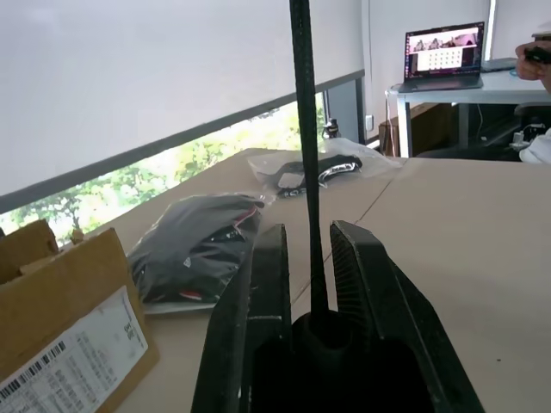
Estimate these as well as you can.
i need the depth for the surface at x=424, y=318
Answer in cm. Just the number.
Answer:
6.3
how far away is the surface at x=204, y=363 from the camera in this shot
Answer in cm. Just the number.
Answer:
5.8
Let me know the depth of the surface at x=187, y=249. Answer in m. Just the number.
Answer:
0.368
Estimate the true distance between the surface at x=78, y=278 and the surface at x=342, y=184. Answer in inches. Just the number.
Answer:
16.7
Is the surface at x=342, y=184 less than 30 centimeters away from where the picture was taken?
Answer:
No
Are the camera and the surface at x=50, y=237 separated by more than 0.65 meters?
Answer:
No
